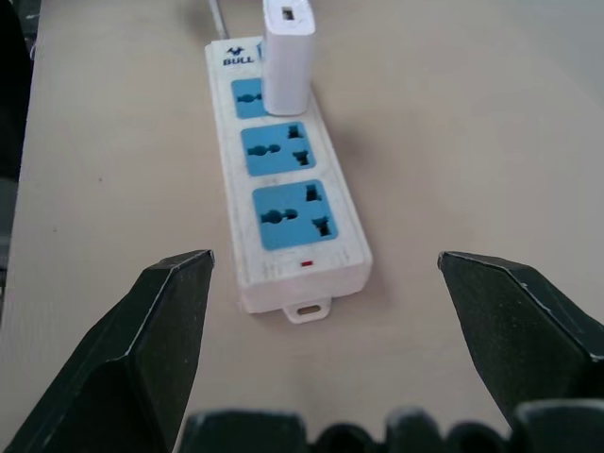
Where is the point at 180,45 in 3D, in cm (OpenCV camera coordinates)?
(-9.4, -14.5, 30.0)

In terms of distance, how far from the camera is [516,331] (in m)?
0.071

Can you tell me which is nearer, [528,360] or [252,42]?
[528,360]

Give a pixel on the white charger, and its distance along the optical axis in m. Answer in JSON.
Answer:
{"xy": [286, 56], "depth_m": 0.181}

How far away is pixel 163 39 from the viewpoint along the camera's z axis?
305 mm

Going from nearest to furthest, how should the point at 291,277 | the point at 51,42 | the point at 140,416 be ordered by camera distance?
1. the point at 140,416
2. the point at 291,277
3. the point at 51,42

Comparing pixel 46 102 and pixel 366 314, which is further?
pixel 46 102

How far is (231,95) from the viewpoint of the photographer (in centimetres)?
21.5

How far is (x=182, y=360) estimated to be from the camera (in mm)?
77

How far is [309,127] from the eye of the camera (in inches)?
8.07

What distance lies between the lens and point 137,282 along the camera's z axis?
72 millimetres

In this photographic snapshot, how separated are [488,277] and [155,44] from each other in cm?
31.4

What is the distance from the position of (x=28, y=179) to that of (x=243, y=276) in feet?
0.527

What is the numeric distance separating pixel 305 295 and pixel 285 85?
0.107 m

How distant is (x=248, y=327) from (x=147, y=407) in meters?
0.116

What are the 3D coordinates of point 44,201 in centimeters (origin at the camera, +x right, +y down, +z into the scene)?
(-14.4, -1.4, 21.3)

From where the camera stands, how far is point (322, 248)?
0.164 meters

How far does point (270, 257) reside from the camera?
0.160 metres
